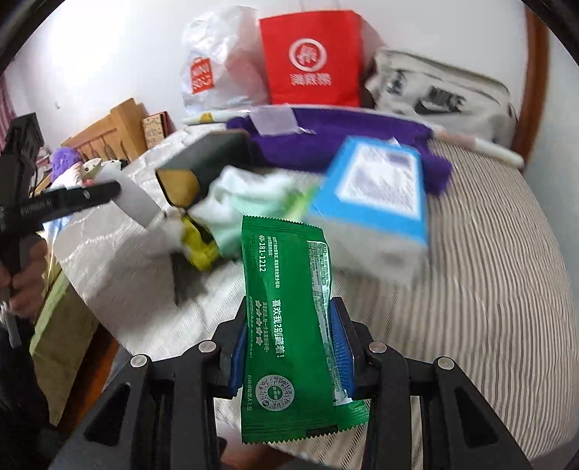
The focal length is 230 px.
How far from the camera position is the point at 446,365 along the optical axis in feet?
0.198

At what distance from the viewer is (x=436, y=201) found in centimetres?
25.2

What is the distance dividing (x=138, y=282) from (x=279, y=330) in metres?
0.195

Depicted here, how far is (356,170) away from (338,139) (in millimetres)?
209

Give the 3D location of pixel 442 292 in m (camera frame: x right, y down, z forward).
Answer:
(0.134, 0.049, 0.169)

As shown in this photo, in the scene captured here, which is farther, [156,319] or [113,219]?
[113,219]

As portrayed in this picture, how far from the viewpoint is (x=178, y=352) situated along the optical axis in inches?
6.18

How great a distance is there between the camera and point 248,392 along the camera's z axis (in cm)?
7.8

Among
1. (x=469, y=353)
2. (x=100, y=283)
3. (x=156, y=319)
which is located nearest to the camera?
(x=469, y=353)

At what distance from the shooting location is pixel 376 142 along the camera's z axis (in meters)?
0.243

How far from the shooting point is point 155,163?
437 millimetres

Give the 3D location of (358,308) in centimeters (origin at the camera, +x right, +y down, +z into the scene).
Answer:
(5.5, 5.8, 17.2)

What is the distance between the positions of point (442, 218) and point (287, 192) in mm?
184

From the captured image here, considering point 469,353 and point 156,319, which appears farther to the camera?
point 156,319

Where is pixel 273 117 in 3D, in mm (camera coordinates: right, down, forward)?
(-33, -242, 435)

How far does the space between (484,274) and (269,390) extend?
0.734ft

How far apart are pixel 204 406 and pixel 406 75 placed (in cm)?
57.1

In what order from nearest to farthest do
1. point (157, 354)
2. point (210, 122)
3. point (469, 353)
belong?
point (469, 353), point (157, 354), point (210, 122)

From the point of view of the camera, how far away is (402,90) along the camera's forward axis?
383 millimetres

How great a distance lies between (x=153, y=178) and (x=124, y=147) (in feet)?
2.871

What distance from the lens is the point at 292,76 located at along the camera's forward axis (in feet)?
1.551

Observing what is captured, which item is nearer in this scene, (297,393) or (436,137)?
(297,393)

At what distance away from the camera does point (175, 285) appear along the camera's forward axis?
20.5 centimetres
